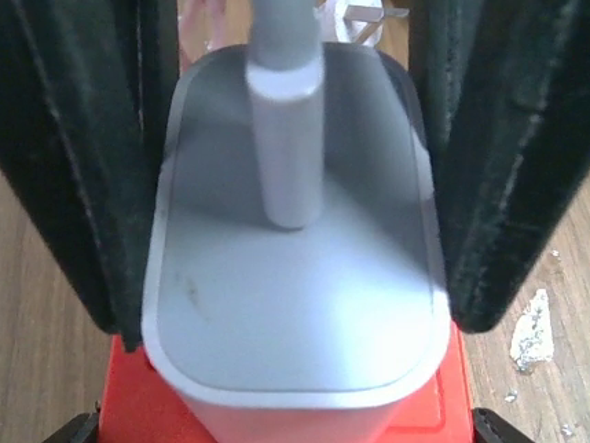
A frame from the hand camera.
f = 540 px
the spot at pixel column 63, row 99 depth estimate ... 0.037 m
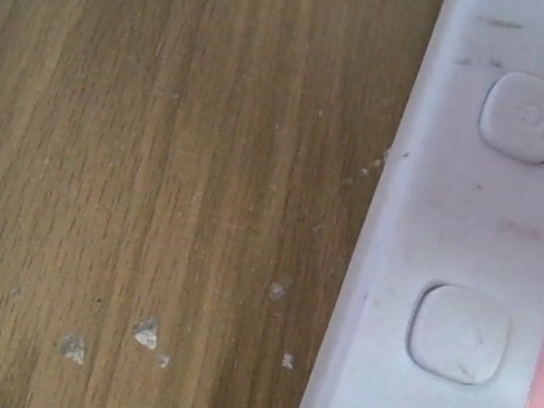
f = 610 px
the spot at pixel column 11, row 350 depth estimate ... 0.122 m
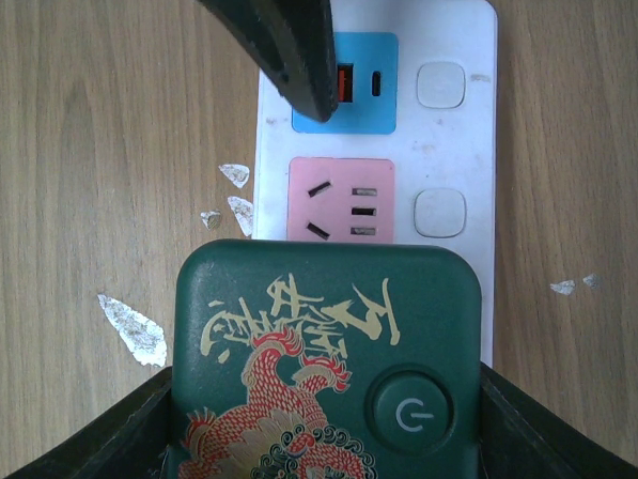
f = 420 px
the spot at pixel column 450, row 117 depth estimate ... 0.134 m
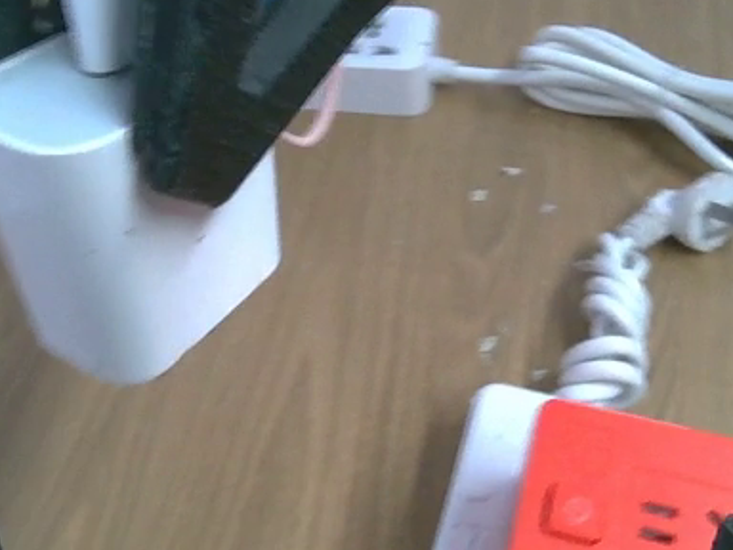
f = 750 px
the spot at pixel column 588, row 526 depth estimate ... 0.174 m
